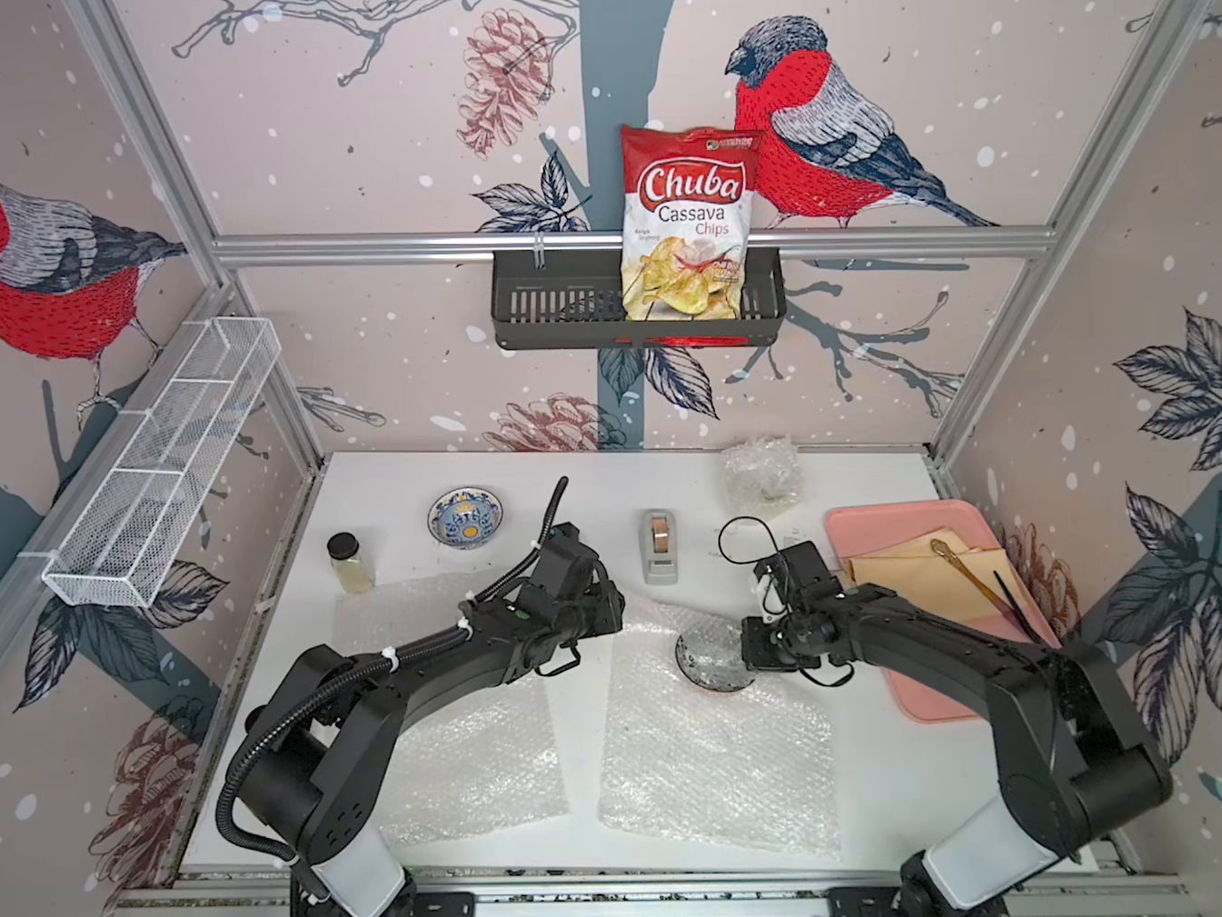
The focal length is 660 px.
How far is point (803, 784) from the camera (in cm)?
84.6
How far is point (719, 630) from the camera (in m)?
0.92
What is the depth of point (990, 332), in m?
1.07
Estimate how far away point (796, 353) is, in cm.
112.5
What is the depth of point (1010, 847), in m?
0.53
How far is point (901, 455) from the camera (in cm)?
122.6
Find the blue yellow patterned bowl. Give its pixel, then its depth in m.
(461, 517), 1.118 m
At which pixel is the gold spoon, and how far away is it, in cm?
(937, 544), 108.3 cm
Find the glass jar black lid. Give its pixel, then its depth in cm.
(356, 576), 101.3 cm
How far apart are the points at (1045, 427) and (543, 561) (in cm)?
79.2
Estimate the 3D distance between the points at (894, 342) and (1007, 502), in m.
0.33
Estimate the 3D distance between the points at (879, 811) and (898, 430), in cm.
69.4
